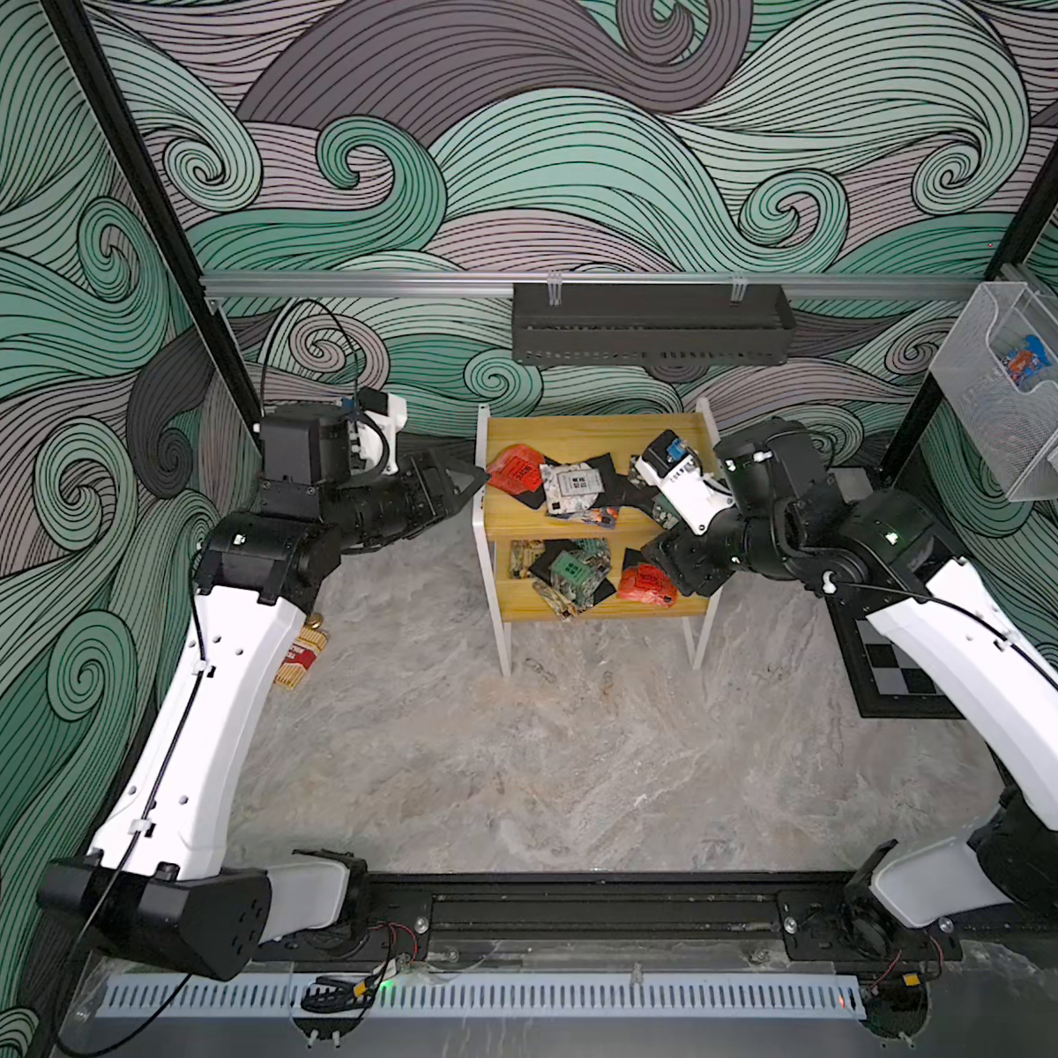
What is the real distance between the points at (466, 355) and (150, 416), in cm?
48.1
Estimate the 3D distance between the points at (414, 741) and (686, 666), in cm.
41.1
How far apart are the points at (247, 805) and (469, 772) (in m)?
0.291
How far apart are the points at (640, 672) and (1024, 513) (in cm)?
60.1
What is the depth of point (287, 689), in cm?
94.1
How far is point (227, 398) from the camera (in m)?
1.104
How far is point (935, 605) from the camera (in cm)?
41.4
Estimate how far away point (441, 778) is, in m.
0.859
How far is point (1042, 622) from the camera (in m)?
0.896
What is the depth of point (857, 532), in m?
0.435
